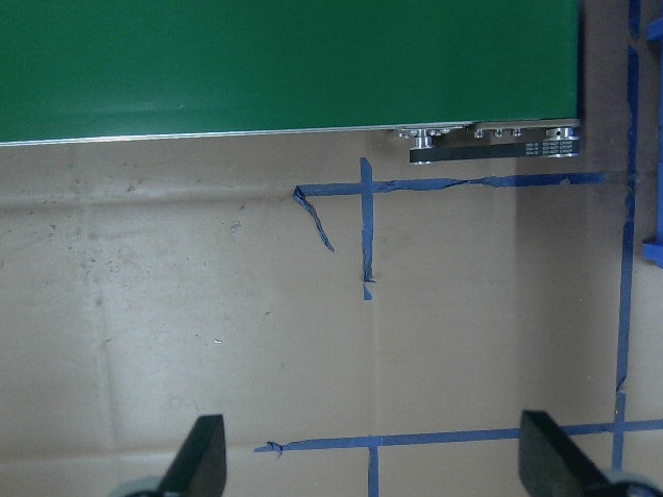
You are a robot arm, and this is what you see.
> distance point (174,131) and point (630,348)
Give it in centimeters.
Around 45.0 cm.
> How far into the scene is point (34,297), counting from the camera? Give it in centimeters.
Around 43.9 cm.
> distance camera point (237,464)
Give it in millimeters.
I'd say 466 mm.
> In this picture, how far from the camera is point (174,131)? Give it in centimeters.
Roughly 35.2 cm from the viewpoint.
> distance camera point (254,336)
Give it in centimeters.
Looks like 44.9 cm.
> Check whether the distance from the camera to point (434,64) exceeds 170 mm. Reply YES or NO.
YES.
